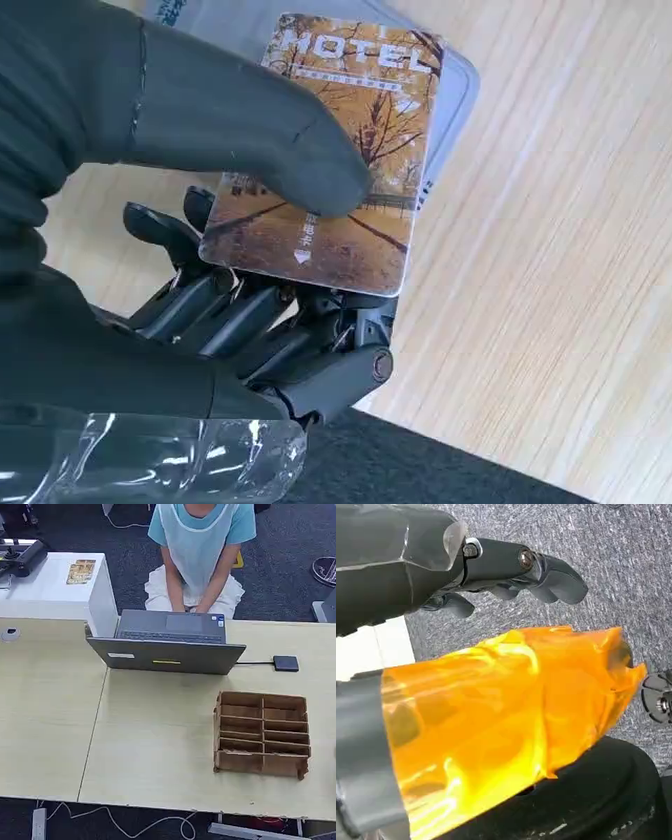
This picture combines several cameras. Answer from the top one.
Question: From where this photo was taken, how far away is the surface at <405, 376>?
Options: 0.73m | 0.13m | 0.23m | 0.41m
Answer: 0.23m

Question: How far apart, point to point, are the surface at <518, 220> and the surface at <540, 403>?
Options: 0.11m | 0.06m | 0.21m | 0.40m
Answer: 0.11m

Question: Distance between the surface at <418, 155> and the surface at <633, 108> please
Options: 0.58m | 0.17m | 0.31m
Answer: 0.17m

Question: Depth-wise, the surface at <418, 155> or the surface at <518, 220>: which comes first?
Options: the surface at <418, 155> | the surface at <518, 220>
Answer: the surface at <418, 155>

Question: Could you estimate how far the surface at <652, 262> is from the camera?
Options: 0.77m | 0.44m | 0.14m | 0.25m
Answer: 0.25m

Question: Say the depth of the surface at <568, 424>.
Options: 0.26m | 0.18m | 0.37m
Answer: 0.26m

